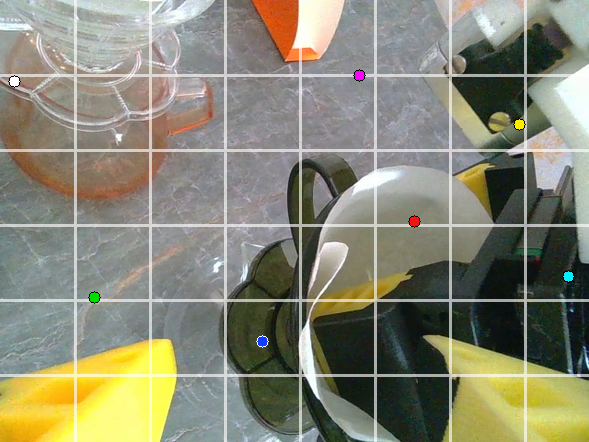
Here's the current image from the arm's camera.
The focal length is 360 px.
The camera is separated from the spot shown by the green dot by 240 mm.
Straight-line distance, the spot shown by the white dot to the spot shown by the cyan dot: 231 mm.
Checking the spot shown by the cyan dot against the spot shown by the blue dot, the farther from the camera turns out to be the spot shown by the blue dot.
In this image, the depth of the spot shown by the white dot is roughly 171 mm.
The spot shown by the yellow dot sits 102 mm from the camera.
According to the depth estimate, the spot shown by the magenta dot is 450 mm from the camera.
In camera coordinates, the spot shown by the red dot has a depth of 141 mm.
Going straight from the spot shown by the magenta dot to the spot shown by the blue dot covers 383 mm.
